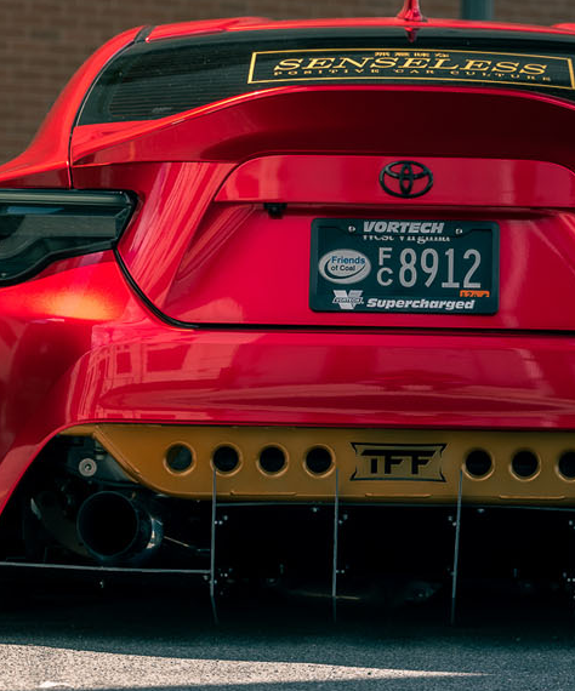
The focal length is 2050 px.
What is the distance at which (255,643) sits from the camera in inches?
181

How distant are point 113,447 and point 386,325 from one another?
2.03 ft

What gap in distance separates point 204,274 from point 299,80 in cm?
55

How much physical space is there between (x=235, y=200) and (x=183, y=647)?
39.4 inches

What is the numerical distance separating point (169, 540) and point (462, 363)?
0.72m

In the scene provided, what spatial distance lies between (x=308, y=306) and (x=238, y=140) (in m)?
0.39

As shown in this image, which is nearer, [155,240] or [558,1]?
[155,240]

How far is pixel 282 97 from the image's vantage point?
14.3 feet

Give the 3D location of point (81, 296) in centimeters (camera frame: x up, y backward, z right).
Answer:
(10, -434, -43)

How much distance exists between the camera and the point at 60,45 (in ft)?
42.8

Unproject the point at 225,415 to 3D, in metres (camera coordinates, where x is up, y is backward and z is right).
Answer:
(-0.14, -4.19, -0.13)

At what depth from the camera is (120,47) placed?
16.8 feet

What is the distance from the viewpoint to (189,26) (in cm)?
536

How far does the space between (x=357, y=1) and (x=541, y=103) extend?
9.62 metres

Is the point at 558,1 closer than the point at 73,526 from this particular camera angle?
No

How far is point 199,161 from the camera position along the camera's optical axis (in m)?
4.37

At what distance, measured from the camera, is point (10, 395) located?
4.33 meters

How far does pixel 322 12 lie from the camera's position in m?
13.7

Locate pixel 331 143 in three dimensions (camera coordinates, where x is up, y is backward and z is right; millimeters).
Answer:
(428, -4358, 94)

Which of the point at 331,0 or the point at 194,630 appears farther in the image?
the point at 331,0

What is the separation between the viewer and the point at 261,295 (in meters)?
4.29
